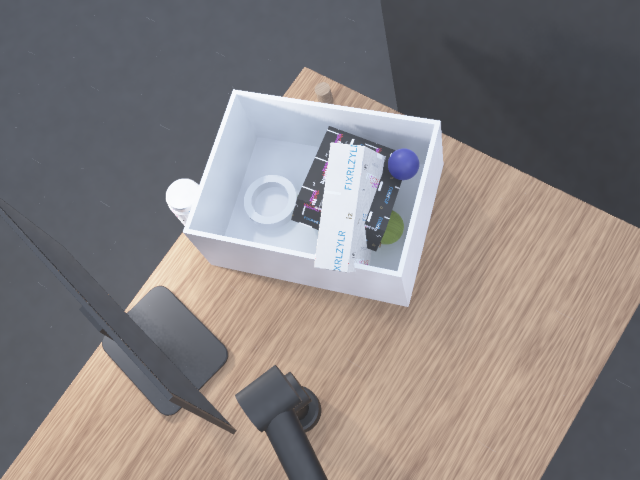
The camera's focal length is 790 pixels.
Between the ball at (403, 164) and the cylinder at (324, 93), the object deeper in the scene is the cylinder.
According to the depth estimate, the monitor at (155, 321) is 1.5 m from the camera.
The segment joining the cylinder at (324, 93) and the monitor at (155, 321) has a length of 0.6 m.
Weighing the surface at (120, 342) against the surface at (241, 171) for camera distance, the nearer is the surface at (120, 342).
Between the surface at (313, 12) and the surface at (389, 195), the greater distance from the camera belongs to the surface at (313, 12).
